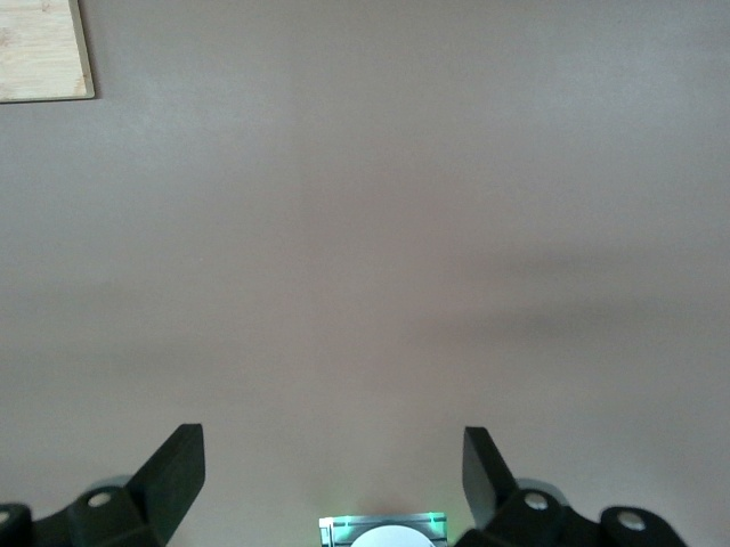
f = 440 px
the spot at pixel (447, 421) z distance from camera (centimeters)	63.8
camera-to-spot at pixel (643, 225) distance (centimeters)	56.6
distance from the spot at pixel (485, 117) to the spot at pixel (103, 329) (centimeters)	57.5
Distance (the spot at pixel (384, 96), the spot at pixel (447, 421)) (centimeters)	45.0
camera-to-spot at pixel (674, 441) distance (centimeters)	64.8
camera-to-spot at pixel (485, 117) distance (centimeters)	53.3
